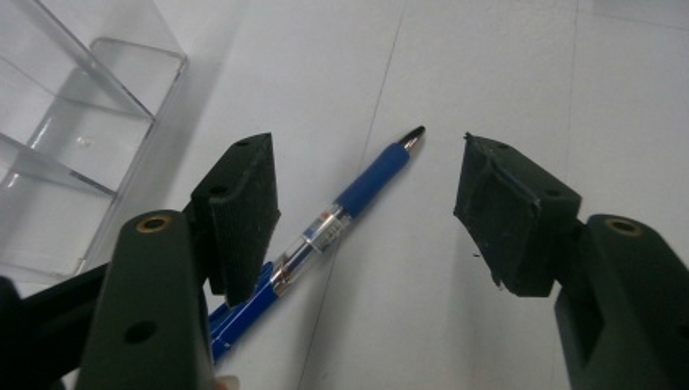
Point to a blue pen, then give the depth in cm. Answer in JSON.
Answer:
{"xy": [358, 190], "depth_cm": 14.9}

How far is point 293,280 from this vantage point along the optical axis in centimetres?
14.4

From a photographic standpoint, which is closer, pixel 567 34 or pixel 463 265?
pixel 463 265

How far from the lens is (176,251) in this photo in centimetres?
6.8

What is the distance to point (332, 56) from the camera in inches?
7.30

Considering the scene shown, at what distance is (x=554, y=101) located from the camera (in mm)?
173

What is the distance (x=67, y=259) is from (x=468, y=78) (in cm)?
20.5

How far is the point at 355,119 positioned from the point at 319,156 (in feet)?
0.086

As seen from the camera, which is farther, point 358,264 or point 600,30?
point 600,30

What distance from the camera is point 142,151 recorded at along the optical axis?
170 millimetres

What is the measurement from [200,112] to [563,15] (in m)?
0.200

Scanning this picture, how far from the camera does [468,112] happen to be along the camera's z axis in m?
0.172

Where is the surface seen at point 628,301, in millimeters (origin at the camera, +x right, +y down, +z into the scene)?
(47, 17, 57)

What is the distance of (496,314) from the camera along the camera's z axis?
5.53 inches

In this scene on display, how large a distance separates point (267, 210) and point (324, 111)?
89 mm

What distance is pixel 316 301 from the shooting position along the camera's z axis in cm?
14.4

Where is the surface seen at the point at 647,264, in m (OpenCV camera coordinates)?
(0.056, 0.013, 0.065)

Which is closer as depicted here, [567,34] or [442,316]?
[442,316]
